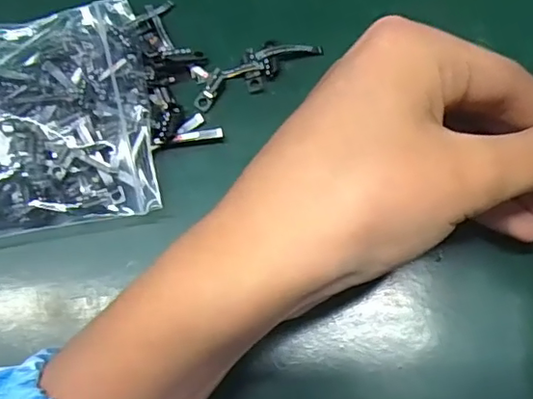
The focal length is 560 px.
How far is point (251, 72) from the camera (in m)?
0.228
